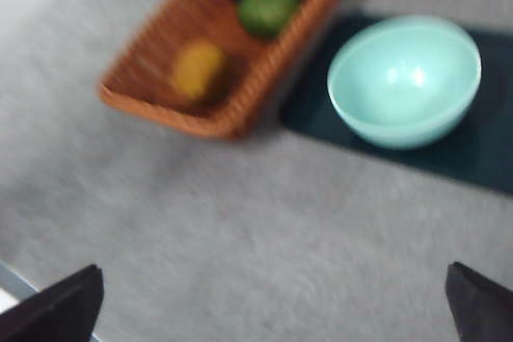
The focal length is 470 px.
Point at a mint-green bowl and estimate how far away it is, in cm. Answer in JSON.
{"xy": [405, 78], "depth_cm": 42.8}
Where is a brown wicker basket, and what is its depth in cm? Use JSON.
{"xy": [197, 10], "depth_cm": 55.6}
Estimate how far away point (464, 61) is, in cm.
38.0
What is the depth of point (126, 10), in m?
0.661
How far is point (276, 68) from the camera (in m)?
0.460
